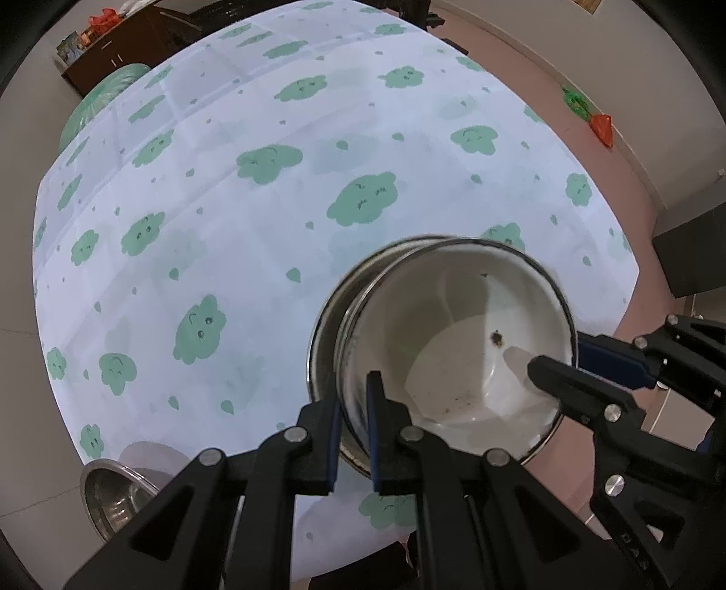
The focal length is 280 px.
Operator: Not the pixel distance, the real one: how far is the spot at pixel <405, 302> from the spot at pixel <537, 121>, in metres?
Robot: 0.365 meters
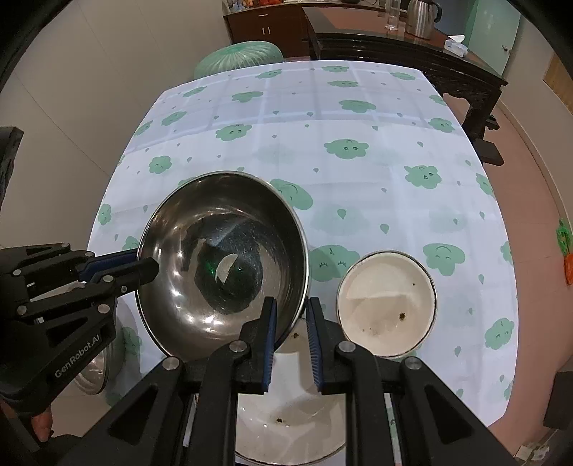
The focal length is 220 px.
Operator: Not the pixel distance, the real one: how far is the spot at pixel <339, 74> from the spot at pixel <378, 140>, in metres?
Robot: 0.249 meters
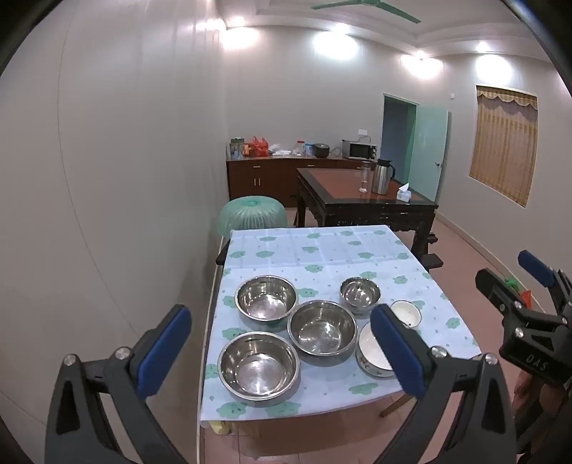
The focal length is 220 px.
Operator: Not the pixel distance, the real one: how far is the spot at pixel <409, 243> from the spot at pixel <447, 222>, in metres?
Robot: 1.353 meters
